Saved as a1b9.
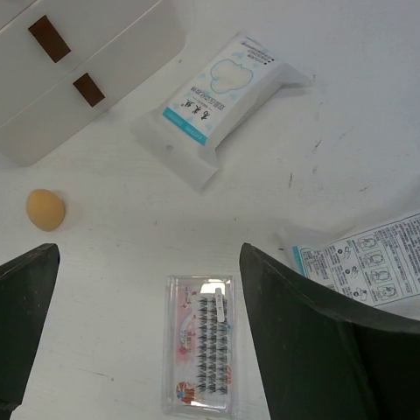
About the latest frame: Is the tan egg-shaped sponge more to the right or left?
Left.
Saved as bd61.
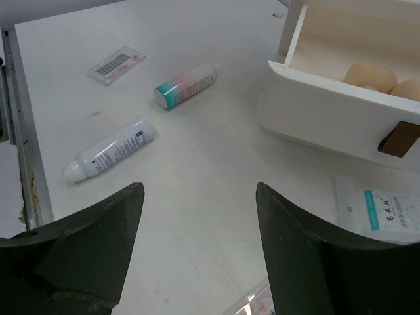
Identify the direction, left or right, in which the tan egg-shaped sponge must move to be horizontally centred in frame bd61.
Left.
